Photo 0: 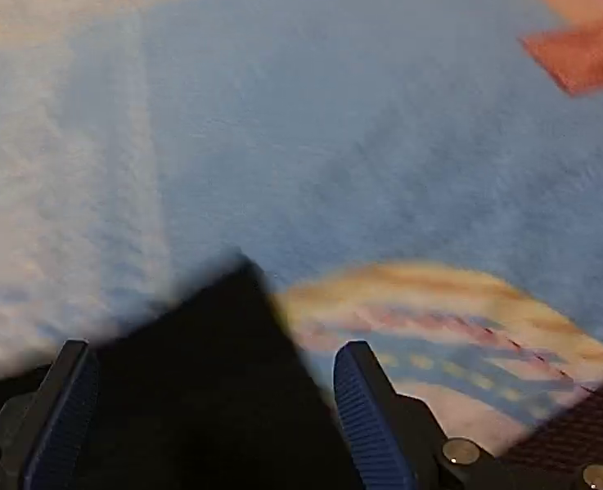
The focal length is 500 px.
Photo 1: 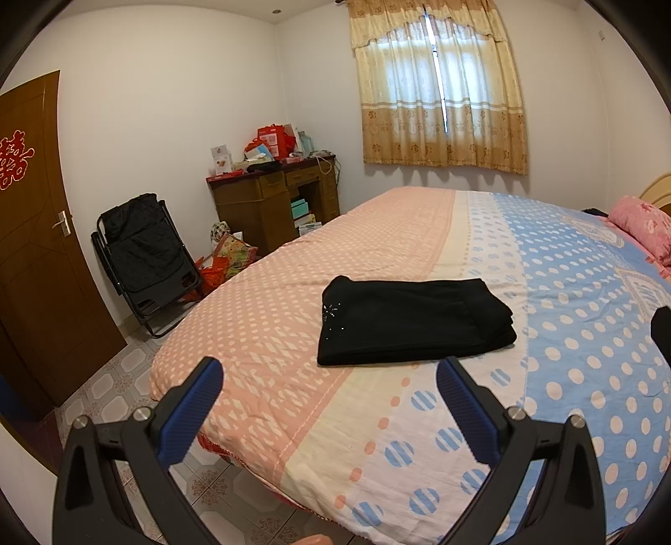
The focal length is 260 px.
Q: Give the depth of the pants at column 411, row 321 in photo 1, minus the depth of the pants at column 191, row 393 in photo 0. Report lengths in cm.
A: 14.2
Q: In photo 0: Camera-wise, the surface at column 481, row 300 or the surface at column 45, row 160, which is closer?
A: surface at column 481, row 300
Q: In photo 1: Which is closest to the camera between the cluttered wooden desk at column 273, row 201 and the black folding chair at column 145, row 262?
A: black folding chair
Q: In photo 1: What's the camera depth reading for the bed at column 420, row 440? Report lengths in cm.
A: 20.0
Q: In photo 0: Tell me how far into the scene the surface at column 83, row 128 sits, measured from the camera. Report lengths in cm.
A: 25.3
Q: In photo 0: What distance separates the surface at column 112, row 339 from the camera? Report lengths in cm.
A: 18.6
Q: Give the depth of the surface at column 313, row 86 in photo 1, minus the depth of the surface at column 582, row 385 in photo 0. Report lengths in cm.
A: 187.2
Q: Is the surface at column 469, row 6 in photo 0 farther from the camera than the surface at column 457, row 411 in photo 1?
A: Yes
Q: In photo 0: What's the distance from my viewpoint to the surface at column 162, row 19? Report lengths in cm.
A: 30.6
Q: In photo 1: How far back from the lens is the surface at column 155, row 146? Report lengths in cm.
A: 132.7
